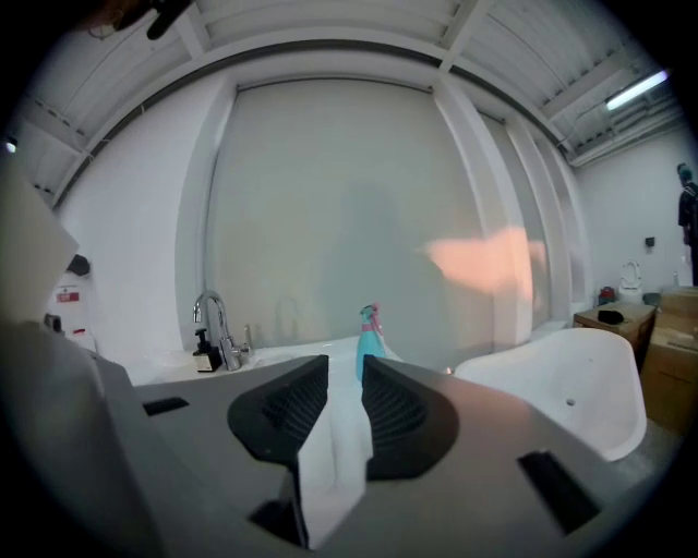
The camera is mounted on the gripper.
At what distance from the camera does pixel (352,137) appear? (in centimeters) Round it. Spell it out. seventy-seven centimetres
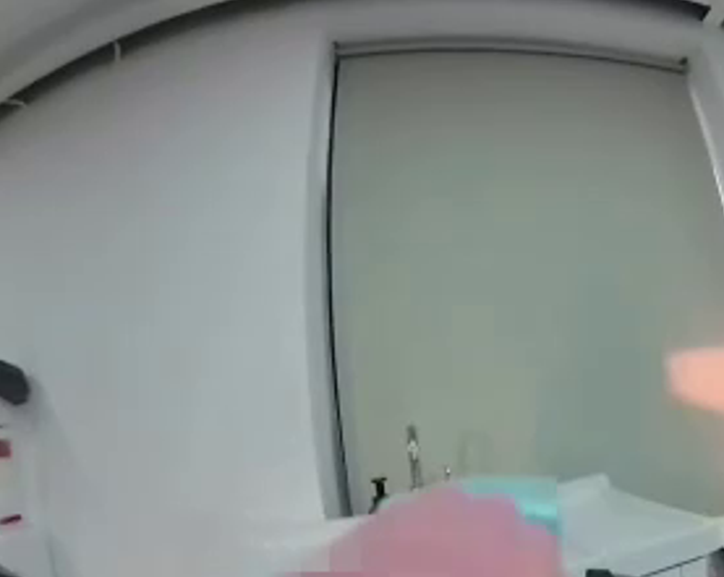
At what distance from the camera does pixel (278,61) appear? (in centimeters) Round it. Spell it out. one hundred fifty-five centimetres
